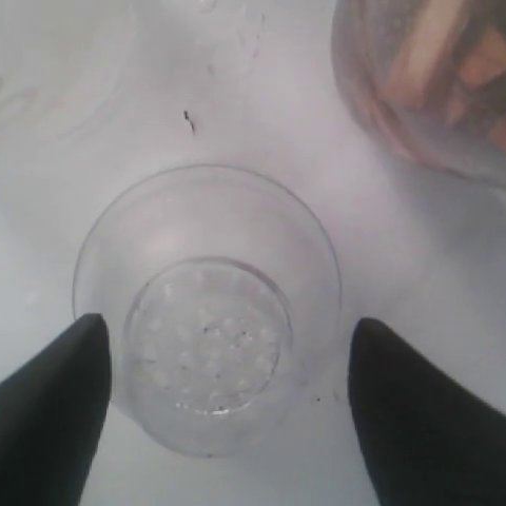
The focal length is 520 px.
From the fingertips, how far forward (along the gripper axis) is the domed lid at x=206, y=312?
Roughly 0.063 m
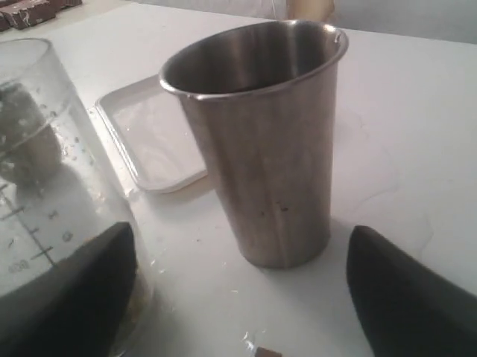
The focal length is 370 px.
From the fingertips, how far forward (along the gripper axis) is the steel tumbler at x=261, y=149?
Roughly 0.041 m
